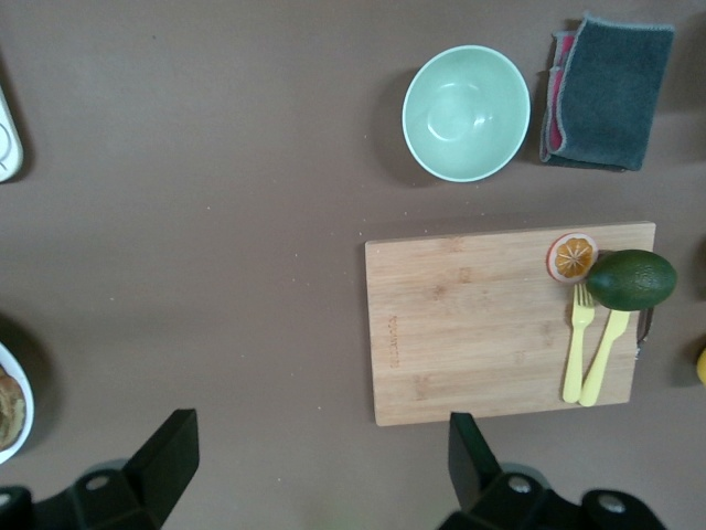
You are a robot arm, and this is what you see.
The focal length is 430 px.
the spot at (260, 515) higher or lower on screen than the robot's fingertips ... lower
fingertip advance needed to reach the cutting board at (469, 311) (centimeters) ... 33.0
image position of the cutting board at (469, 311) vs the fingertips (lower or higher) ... higher
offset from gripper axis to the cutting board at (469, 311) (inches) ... right: 5.8 / down: 1.2
